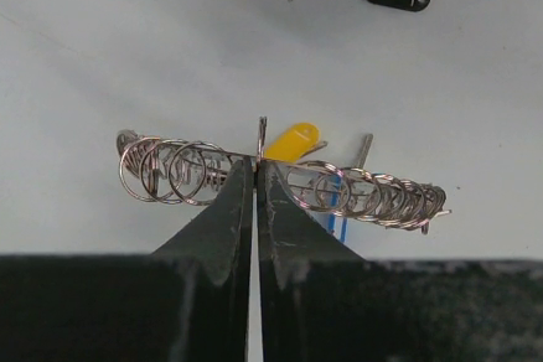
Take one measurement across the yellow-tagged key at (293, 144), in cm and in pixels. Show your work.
True size ≈ 2.0 cm
Edge pixels: (282, 133), (303, 154)
Size in pixels = √((303 − 282)² + (154 − 133)²) = 30 px
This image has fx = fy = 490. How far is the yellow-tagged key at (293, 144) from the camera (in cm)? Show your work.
Distance from the camera = focal length × true size / size in pixels = 490 × 2.0 / 30 = 32.7 cm
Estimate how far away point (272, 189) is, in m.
0.119
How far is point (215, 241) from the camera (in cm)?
8.7
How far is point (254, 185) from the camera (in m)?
0.128
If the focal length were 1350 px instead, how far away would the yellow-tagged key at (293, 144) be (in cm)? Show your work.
Distance from the camera = focal length × true size / size in pixels = 1350 × 2.0 / 30 = 90.0 cm
